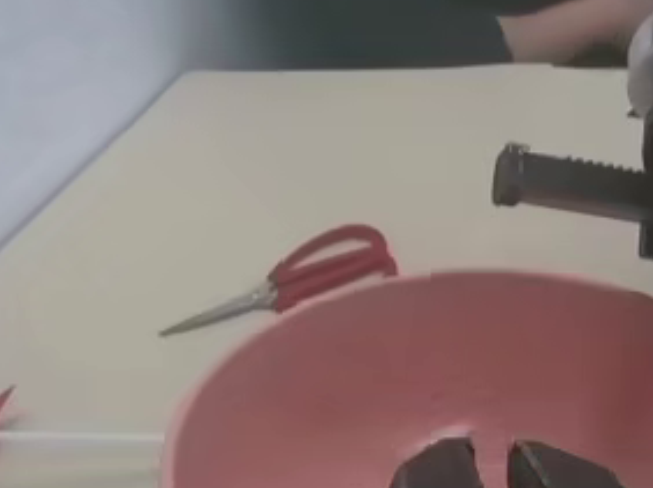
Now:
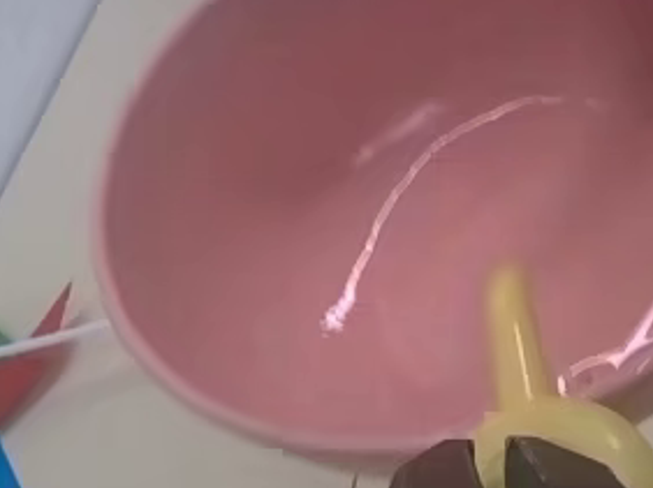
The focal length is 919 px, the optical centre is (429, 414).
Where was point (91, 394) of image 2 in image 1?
out of view
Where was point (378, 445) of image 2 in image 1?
out of view
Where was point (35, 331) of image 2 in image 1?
out of view
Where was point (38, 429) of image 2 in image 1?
out of view
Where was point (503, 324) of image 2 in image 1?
out of view
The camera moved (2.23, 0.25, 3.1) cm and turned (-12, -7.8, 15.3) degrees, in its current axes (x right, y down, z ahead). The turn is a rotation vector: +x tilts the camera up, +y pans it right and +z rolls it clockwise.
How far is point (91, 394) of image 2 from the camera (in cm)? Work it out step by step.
In image 1: out of view, so can't triangulate
Depth ≈ 44.5 cm
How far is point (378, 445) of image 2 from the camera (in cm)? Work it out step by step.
In image 1: out of view, so can't triangulate
Depth ≈ 11.7 cm
